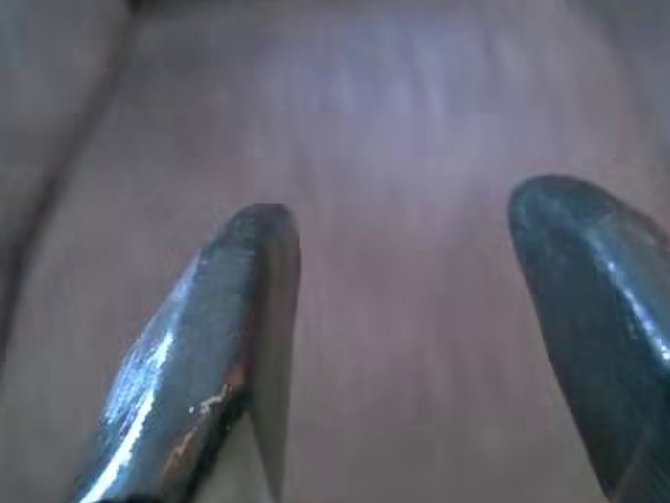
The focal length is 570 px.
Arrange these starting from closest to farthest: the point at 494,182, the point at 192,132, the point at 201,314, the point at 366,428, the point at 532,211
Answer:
the point at 201,314, the point at 532,211, the point at 366,428, the point at 494,182, the point at 192,132

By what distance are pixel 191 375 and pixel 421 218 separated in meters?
0.336

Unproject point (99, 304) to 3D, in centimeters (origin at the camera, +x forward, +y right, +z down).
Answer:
(39.2, -16.1, 3.6)

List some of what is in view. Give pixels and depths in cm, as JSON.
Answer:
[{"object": "seat cushion", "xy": [373, 170], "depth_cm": 40.9}]

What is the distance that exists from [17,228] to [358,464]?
29.4 centimetres

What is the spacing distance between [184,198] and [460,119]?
216 mm

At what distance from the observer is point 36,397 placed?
1.235 ft

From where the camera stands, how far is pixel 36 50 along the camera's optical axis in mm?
488

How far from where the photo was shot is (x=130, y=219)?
1.381 feet

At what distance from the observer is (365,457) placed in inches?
14.15

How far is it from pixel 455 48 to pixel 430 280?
0.231 meters

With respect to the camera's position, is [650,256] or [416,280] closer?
[650,256]

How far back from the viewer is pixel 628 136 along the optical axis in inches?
16.65

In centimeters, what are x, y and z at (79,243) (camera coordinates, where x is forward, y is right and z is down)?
(42.0, -18.8, -0.6)

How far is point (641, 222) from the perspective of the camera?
0.236ft

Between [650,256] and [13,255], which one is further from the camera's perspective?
[13,255]

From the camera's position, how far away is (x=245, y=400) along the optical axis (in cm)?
6.0

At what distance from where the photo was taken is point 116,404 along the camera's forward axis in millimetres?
58
